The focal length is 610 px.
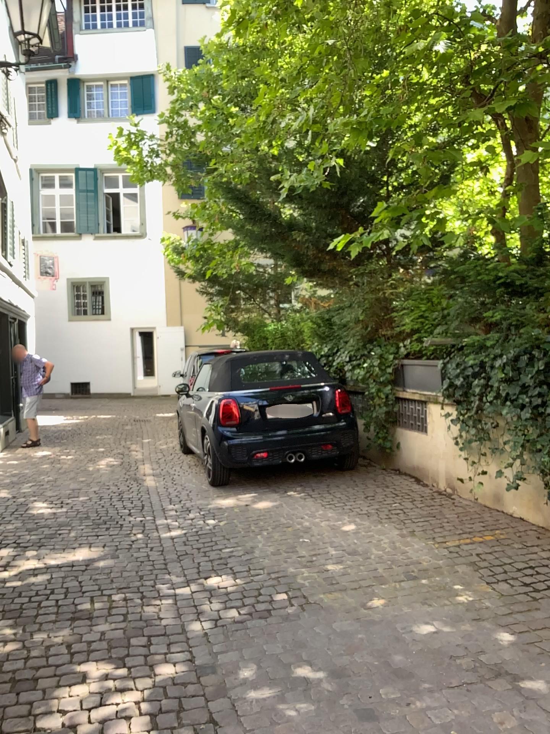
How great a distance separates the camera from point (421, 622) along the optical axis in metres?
3.09

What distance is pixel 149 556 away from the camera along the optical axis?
168 inches

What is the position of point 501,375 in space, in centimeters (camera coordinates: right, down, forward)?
(168, 8, 457)

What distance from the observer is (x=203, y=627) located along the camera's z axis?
3139mm

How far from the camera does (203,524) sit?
4.94 meters

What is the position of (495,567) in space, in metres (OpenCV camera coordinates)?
(1.36, 1.25, 3.78)

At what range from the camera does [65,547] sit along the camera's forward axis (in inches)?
176

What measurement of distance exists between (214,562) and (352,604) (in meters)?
1.13

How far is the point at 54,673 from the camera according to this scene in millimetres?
2695

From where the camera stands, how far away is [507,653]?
273cm

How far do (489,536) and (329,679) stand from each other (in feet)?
7.17

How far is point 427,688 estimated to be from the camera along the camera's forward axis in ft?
8.21

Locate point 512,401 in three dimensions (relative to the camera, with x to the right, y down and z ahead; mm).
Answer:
(1758, 271, 4543)

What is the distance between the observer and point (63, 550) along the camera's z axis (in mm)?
4410
